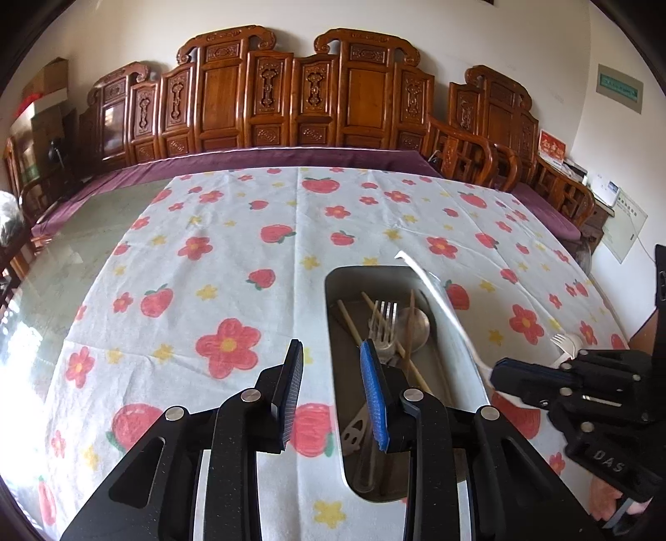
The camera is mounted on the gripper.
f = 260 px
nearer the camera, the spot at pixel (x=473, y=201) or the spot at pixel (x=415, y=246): The spot at pixel (x=415, y=246).
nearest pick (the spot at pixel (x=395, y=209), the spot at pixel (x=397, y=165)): The spot at pixel (x=395, y=209).
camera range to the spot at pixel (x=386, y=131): 1071 millimeters.
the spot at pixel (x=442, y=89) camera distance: 973 millimeters.
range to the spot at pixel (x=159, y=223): 385 millimeters.
